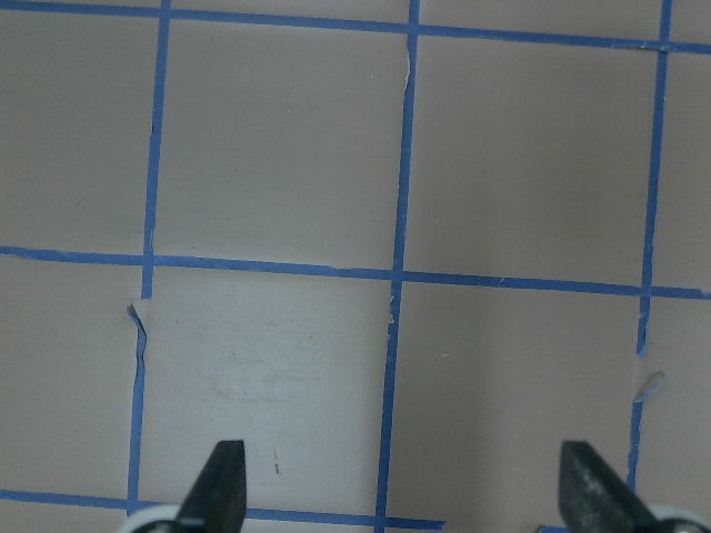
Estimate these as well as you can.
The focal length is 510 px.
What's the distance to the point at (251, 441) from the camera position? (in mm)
502 millimeters
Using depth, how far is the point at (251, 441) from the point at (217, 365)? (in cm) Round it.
8 centimeters
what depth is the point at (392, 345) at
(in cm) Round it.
50 centimeters
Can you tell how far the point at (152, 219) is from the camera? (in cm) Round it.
50 centimeters
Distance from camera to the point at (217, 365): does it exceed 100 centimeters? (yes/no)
no
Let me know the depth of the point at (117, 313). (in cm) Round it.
50 centimeters
